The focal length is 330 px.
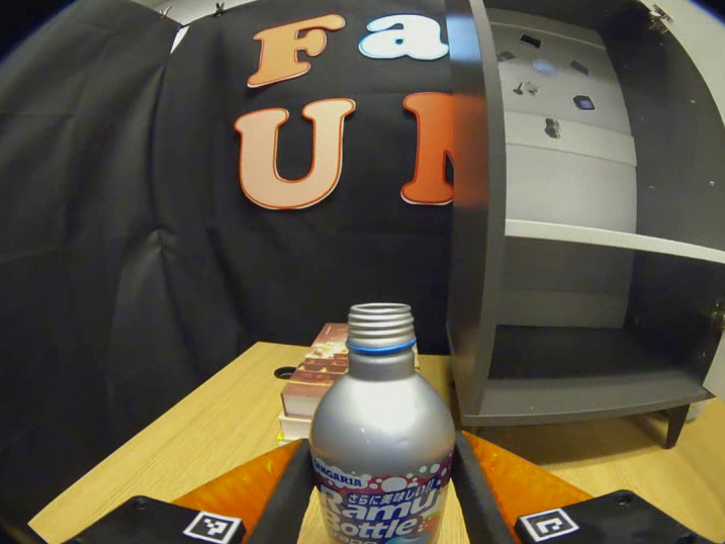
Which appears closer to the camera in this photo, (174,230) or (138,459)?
(138,459)

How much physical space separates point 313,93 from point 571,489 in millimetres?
952

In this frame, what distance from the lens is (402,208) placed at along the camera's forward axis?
73.9cm

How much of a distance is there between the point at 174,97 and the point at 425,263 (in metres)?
1.013

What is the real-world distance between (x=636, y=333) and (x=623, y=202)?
296mm

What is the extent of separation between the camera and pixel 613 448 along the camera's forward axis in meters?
0.298

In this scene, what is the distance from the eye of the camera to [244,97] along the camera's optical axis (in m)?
0.782

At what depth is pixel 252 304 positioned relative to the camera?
86.7cm

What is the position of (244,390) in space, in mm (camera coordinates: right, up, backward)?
(-224, -246, -535)

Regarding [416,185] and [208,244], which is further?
[208,244]

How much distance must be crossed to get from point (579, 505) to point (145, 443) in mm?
539

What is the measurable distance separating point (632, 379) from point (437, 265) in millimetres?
513

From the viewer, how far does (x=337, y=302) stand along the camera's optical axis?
81.4 cm

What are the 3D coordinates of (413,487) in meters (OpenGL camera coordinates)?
(0.018, -0.092, -0.095)

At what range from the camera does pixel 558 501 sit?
63 millimetres

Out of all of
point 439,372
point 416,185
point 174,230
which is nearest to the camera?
point 439,372

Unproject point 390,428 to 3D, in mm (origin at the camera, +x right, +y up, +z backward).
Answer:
(9, -62, -100)

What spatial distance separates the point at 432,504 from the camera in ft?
0.327

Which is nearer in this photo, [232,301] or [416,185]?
[416,185]

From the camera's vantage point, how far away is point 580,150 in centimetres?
48.5

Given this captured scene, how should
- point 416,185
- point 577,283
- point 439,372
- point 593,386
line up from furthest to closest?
point 416,185, point 439,372, point 577,283, point 593,386

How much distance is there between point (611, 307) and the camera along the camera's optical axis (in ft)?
1.522

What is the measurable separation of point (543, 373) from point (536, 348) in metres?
0.083
